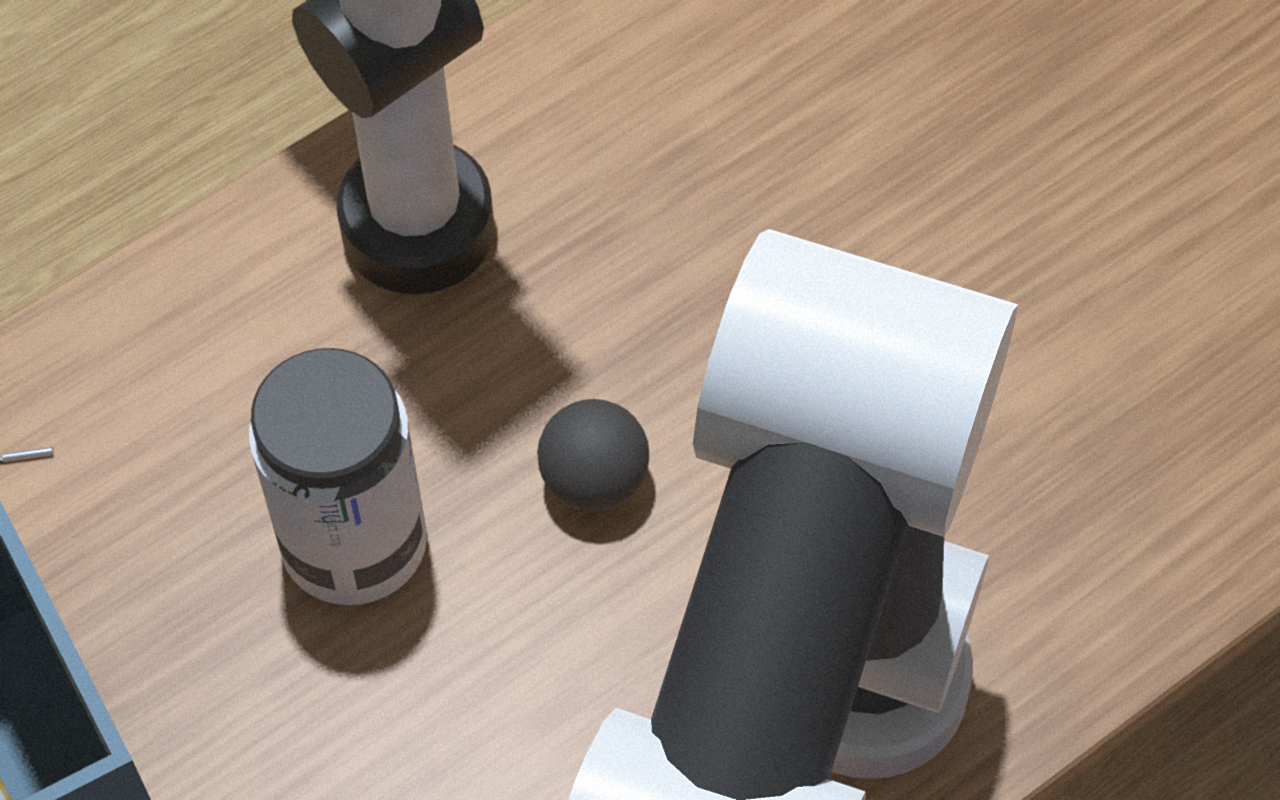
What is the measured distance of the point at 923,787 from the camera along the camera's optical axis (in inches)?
53.21

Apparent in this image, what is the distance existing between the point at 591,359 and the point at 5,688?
0.342m

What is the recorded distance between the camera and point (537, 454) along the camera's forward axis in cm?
140.3

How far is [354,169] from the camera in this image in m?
1.482

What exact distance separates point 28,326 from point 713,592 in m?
0.718

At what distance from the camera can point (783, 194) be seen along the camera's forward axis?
4.965ft

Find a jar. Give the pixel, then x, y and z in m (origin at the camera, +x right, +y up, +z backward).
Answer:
(338, 475), at (-0.138, -0.035, -1.277)

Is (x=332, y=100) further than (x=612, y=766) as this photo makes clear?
Yes

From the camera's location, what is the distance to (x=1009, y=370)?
1.461m

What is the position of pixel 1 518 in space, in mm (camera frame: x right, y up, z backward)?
(-270, -50, -1180)

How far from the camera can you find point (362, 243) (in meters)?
1.461

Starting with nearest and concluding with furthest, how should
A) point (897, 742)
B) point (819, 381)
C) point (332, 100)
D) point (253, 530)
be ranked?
1. point (819, 381)
2. point (897, 742)
3. point (253, 530)
4. point (332, 100)

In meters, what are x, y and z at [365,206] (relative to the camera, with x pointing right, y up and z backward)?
(-0.144, 0.102, -1.471)

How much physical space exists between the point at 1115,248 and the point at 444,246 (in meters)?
0.358

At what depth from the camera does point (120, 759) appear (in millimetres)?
1128

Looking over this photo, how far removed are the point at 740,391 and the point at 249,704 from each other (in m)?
0.591

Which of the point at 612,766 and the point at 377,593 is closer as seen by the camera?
the point at 612,766

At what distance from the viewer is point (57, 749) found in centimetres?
136.1
